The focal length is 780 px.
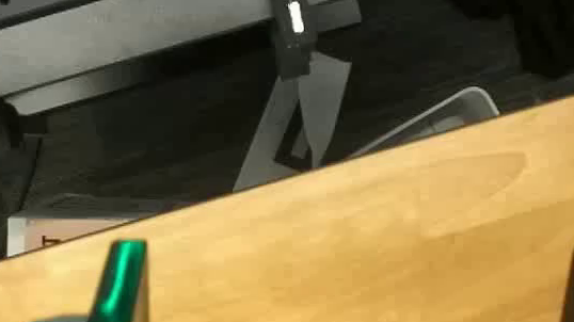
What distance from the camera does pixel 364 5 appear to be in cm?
132.0

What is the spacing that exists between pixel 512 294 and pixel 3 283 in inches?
14.76

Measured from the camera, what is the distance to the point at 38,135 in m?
1.30

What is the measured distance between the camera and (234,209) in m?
0.57

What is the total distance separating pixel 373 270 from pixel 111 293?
464 millimetres

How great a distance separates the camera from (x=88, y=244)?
22.33 inches

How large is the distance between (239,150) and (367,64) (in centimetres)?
25.6

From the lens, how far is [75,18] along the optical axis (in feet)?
1.66

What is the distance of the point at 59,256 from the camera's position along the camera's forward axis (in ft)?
1.86

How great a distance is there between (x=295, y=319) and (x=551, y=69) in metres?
0.90

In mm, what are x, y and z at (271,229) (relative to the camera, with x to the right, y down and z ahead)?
(-12, 51, 574)

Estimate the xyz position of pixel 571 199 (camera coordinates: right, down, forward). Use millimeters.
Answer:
(203, 29, 586)

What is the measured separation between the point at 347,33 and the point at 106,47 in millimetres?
849

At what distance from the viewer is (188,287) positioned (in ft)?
1.88

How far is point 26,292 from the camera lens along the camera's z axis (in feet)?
1.86

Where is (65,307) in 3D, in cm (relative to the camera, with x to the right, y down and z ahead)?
(-16.5, 11.0, 56.8)

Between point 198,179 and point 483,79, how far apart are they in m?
0.50

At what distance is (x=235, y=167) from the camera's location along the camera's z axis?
131.9cm
